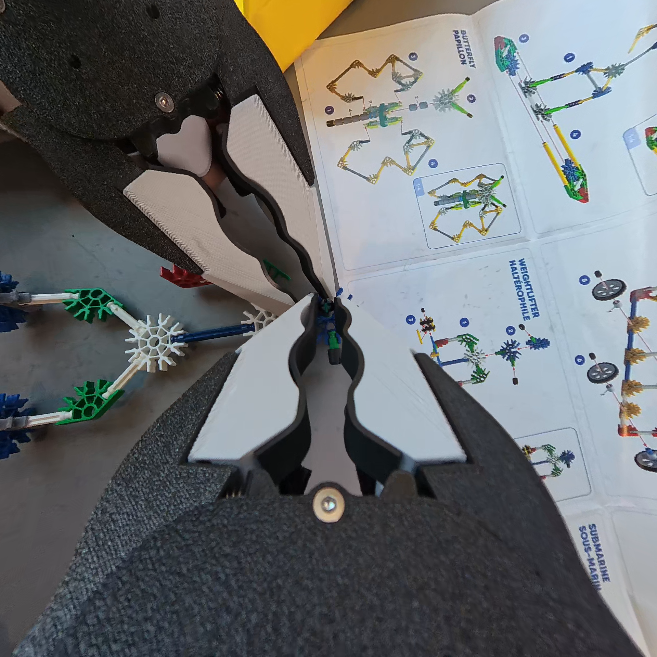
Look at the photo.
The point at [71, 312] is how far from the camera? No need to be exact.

18 centimeters or so.

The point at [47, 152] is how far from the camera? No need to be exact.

9 centimeters or so.

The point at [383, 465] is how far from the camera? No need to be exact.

7 centimeters or so.

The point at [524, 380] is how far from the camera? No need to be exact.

19 centimeters or so.

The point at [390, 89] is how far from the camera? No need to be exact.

21 centimeters or so.

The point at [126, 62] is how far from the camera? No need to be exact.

9 centimeters or so.

